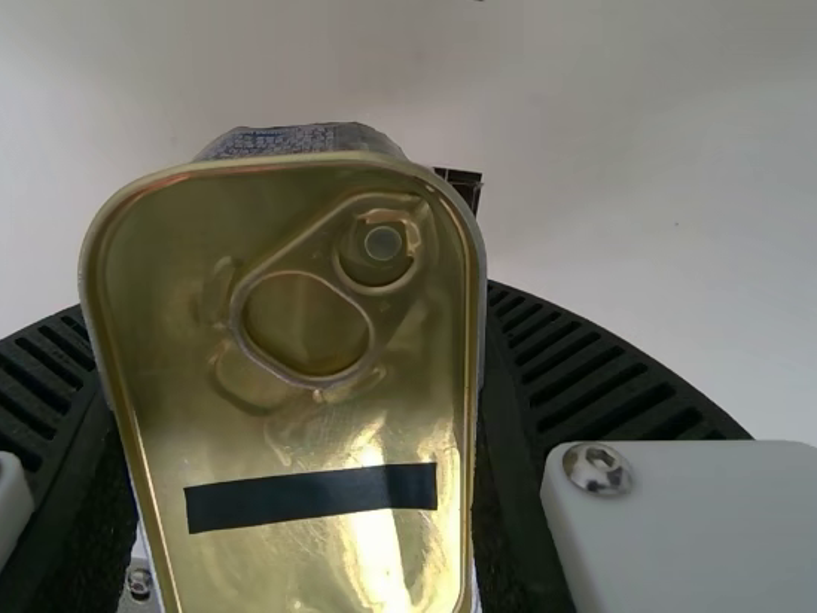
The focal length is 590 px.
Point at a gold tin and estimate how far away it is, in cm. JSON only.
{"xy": [307, 418], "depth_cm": 8.6}
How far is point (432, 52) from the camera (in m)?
0.185
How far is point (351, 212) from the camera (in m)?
0.078
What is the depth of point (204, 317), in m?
0.081
